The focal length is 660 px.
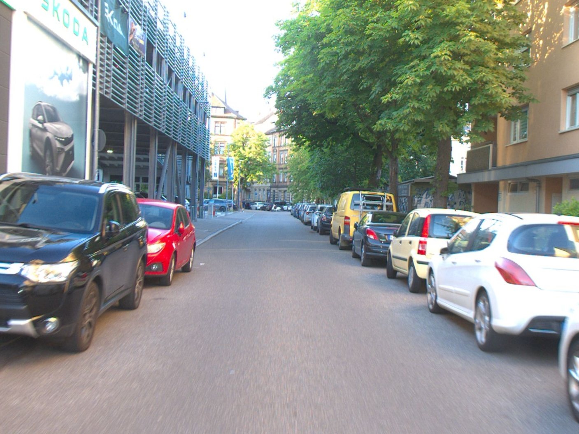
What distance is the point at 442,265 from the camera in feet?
31.0

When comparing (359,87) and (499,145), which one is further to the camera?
(499,145)

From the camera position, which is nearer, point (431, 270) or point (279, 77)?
point (431, 270)

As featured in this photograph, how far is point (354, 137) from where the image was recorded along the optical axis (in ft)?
129

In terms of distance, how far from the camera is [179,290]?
37.1ft

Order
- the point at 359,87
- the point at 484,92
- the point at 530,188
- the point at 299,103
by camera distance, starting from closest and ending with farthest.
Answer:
the point at 484,92, the point at 359,87, the point at 530,188, the point at 299,103

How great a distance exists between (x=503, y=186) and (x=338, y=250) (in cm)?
1046

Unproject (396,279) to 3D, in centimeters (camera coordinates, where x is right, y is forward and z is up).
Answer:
(231, 1422, -127)

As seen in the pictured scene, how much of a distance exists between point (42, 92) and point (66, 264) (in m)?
9.38

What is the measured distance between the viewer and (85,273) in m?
6.24

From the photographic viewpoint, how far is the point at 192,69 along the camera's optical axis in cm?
4102

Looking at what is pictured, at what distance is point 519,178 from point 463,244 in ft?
63.0

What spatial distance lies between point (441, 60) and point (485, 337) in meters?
11.0

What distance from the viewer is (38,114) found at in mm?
14477

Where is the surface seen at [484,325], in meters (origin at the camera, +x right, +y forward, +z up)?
(2.19, 7.42, -1.15)

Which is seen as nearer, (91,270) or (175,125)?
(91,270)

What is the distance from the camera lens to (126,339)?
7.33m

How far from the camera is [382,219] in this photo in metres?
17.6

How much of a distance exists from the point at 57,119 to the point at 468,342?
11.5m

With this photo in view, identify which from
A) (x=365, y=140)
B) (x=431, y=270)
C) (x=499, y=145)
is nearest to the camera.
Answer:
(x=431, y=270)

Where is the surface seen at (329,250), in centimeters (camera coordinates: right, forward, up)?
(129, 2147, -103)

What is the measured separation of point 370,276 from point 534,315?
7.83 metres

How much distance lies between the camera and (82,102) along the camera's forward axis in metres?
17.5
